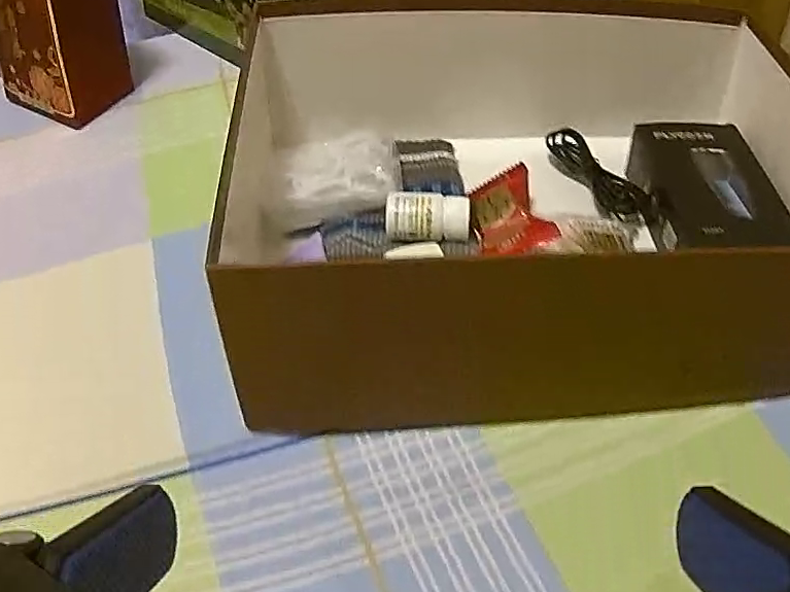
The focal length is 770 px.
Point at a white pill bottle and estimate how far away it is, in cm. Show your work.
Pixel: (428, 215)
Opposite edges: (384, 218), (470, 218)
Apparent size = 470 − 384 = 86 px
Physical size ≈ 4.8 cm
Depth = focal length × physical size / apparent size = 770 × 4.8 / 86 = 43.0 cm
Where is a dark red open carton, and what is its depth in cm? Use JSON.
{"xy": [52, 20], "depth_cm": 47.7}
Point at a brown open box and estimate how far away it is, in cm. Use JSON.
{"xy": [552, 334], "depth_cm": 33.8}
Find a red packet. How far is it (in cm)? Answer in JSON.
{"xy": [506, 210], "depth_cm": 45.2}
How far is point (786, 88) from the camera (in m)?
0.443
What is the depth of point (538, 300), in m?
0.319
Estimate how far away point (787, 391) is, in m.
0.398
